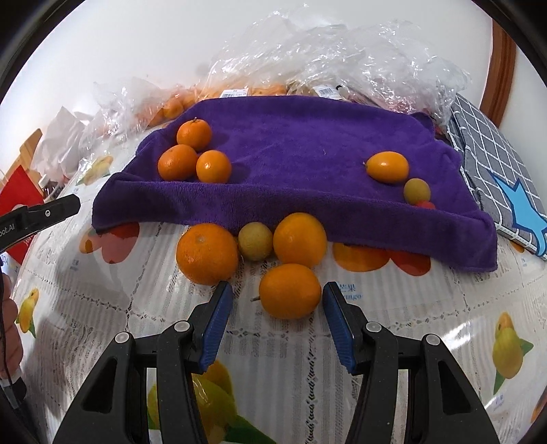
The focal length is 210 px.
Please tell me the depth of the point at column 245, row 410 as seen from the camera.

0.082 metres

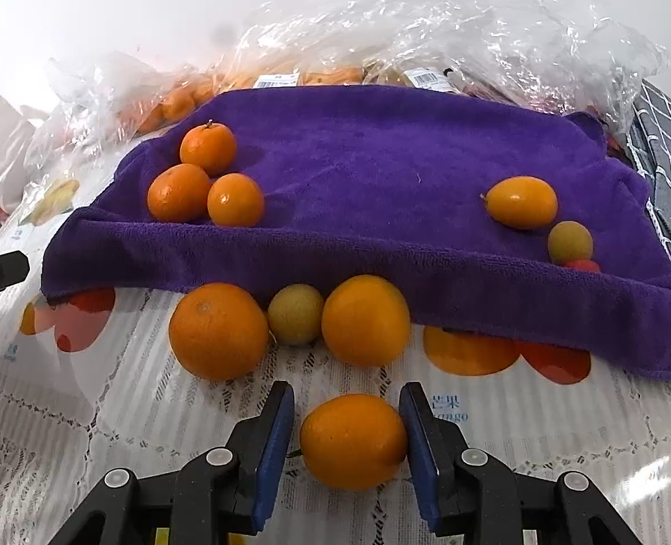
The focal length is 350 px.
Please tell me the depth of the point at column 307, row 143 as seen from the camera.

0.263 metres

